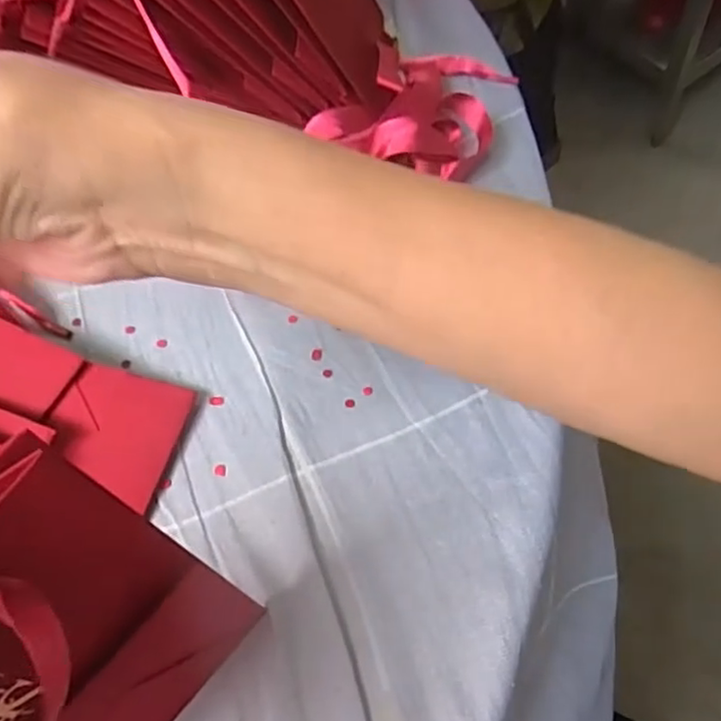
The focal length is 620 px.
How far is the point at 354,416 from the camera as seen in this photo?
0.34 metres

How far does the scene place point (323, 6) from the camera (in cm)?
41.7

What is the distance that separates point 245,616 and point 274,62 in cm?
31.5

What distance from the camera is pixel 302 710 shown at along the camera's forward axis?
0.846ft

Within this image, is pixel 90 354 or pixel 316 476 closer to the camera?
pixel 316 476

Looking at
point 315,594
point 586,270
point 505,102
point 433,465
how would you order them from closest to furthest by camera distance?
1. point 586,270
2. point 315,594
3. point 433,465
4. point 505,102

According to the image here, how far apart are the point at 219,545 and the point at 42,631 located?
0.418 ft

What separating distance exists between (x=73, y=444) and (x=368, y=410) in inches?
5.78

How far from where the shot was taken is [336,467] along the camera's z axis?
32.1 cm

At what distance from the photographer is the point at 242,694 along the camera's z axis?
26.5cm

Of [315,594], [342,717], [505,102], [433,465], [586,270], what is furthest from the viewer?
[505,102]

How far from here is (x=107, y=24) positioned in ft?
1.33

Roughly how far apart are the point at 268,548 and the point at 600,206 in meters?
1.51

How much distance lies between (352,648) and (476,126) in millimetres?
329

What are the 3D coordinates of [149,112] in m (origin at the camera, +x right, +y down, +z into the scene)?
(-0.046, -0.053, 0.164)

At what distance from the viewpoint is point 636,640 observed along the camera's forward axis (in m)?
0.94

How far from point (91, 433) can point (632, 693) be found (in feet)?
3.22

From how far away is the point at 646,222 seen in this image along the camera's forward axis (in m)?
1.59

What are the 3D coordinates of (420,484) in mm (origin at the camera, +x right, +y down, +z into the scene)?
(32, 65, 309)

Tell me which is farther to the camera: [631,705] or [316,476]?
[631,705]

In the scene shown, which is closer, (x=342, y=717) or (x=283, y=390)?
(x=342, y=717)

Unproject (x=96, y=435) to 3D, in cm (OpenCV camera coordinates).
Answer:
(-12.9, 4.3, 33.7)

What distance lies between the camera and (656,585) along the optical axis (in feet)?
3.04
